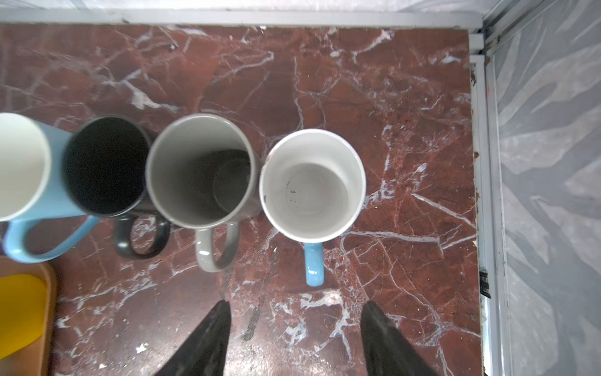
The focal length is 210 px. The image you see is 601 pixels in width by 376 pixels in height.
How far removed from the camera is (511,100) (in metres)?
0.295

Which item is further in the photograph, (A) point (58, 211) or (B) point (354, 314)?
(B) point (354, 314)

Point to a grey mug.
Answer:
(200, 169)

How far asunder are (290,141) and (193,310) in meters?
0.229

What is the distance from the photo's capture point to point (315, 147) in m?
0.182

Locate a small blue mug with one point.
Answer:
(312,185)

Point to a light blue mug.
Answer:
(22, 169)

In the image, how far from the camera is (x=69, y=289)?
0.866ft

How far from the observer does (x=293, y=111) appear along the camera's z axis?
10.85 inches

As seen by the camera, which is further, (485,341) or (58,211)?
(485,341)

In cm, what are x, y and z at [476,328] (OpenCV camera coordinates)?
(21.5, 15.1, 24.6)

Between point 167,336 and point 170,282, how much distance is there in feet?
0.194

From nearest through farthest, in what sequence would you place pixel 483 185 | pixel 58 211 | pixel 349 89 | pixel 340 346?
pixel 58 211, pixel 340 346, pixel 349 89, pixel 483 185

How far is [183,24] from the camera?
11.43 inches

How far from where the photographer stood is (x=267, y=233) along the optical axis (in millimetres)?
264

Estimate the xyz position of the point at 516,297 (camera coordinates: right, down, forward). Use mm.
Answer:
(296, 132, 279)

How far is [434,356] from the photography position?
0.804 ft

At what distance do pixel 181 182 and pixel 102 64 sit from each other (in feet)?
0.798

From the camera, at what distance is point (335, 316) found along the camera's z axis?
25.3 cm

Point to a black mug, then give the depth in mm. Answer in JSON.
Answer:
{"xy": [104, 165], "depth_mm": 206}

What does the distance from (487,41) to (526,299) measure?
32.7 centimetres
